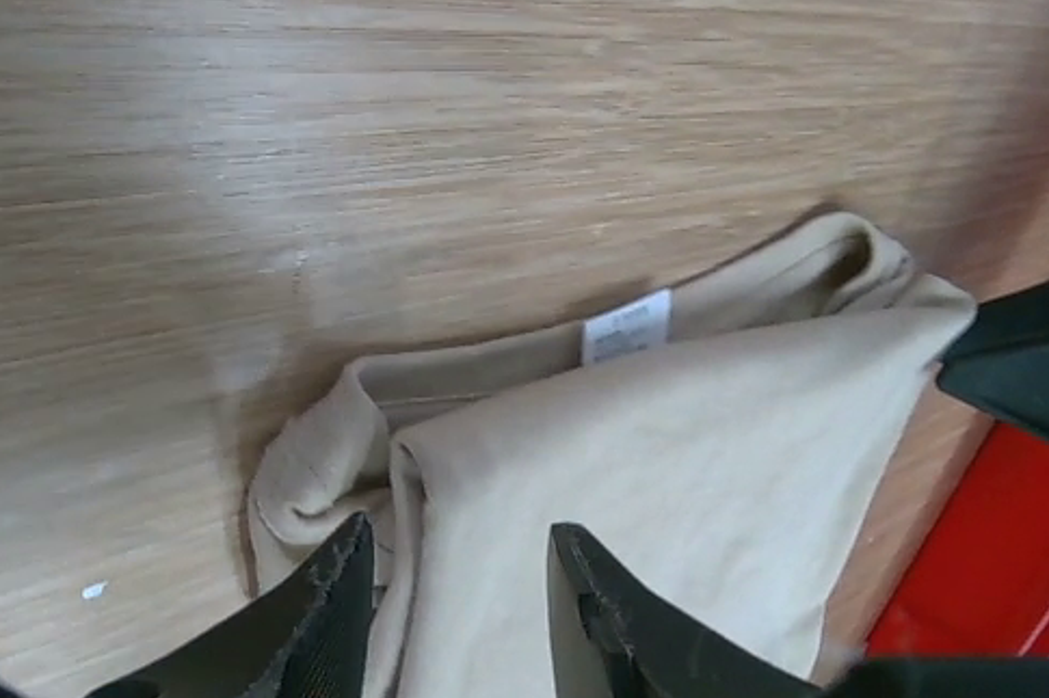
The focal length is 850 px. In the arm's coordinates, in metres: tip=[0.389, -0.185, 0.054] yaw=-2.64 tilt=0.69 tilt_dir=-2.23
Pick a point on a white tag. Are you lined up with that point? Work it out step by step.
White tag: pixel (634, 327)
Where the gripper would land if it went straight down: (397, 471)
Gap right in the picture ≈ 0.082 m
Gap up in the picture ≈ -0.003 m
Picture right, in the arm's axes = (cos(yaw), sin(yaw)) = (cos(-2.64), sin(-2.64)) = (-0.877, -0.481)
Picture up, in the arm's axes = (-sin(yaw), cos(yaw)) = (0.481, -0.877)
Move = gap right · picture right + gap up · picture up = 0.082 · (-0.877, -0.481) + (-0.003) · (0.481, -0.877) = (-0.073, -0.037) m
Goal = tip + move = (0.389, -0.185) + (-0.073, -0.037) = (0.316, -0.222) m
Length of the move = √((-0.073)² + (-0.037)²) = 0.082 m
Lined up (within 0.02 m)? 0.082 ≥ 0.02, so no
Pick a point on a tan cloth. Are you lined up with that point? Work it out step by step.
Tan cloth: pixel (721, 454)
Where the gripper would land if it went straight down: (397, 471)
Gap right in the picture ≈ 0.098 m
Gap up in the picture ≈ -0.038 m
Picture right, in the arm's axes = (cos(yaw), sin(yaw)) = (cos(-2.64), sin(-2.64)) = (-0.877, -0.481)
Picture up, in the arm's axes = (-sin(yaw), cos(yaw)) = (0.481, -0.877)
Move = gap right · picture right + gap up · picture up = 0.098 · (-0.877, -0.481) + (-0.038) · (0.481, -0.877) = (-0.104, -0.014) m
Goal = tip + move = (0.389, -0.185) + (-0.104, -0.014) = (0.285, -0.199) m
Length of the move = √((-0.104)² + (-0.014)²) = 0.105 m
Lined up (within 0.02 m)? 0.105 ≥ 0.02, so no
